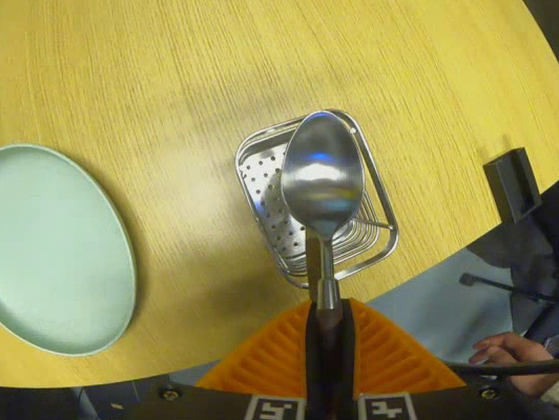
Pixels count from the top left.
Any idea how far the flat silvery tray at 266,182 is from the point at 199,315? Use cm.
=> 14.5
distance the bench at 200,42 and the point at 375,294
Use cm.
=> 31.1
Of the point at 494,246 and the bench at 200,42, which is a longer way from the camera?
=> point at 494,246
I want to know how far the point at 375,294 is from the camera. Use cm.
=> 29.9
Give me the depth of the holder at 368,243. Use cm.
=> 27.5
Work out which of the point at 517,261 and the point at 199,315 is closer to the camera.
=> point at 199,315
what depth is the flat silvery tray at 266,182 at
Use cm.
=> 25.7
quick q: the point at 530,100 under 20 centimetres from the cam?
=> no
